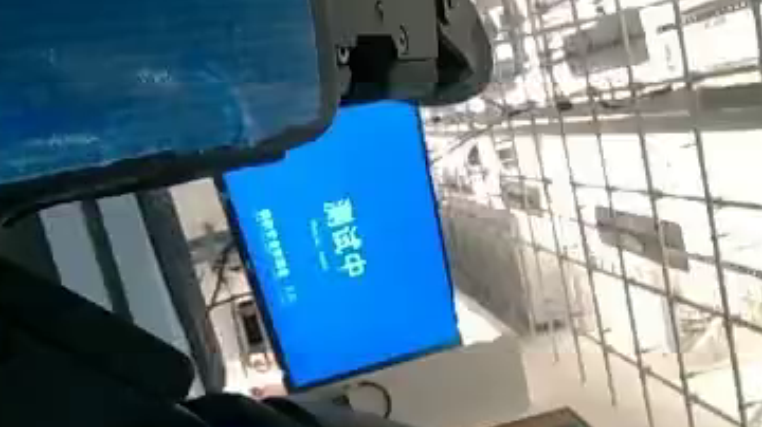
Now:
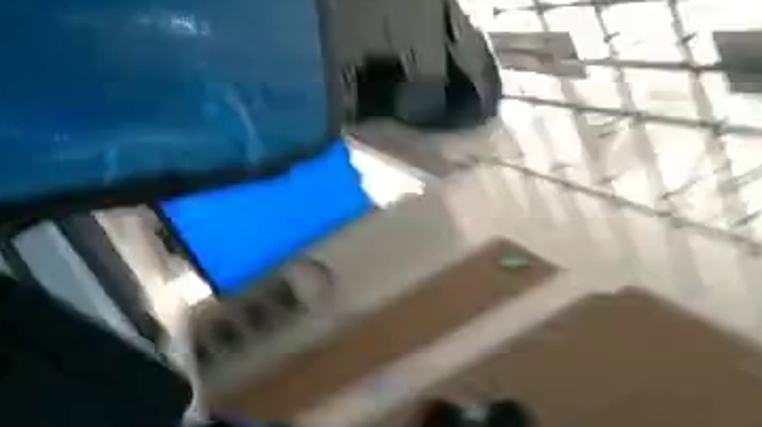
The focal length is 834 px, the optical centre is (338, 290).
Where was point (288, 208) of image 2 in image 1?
[379, 323]
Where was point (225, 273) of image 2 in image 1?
[301, 376]
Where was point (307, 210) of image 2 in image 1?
[396, 329]
